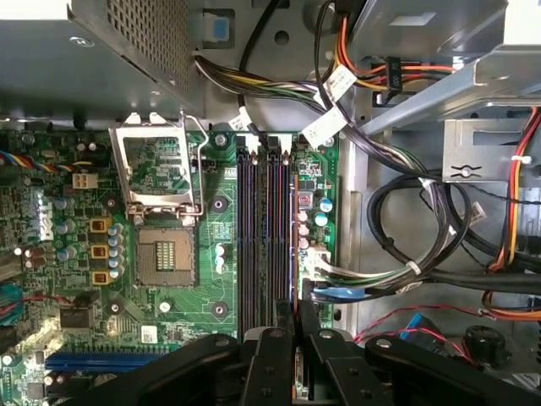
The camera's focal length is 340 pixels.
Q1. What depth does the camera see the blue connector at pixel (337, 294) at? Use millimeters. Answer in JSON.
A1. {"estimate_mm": 215}

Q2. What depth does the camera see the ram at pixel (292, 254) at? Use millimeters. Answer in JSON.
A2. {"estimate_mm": 218}

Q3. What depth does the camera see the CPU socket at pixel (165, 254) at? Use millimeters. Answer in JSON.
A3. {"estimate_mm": 231}

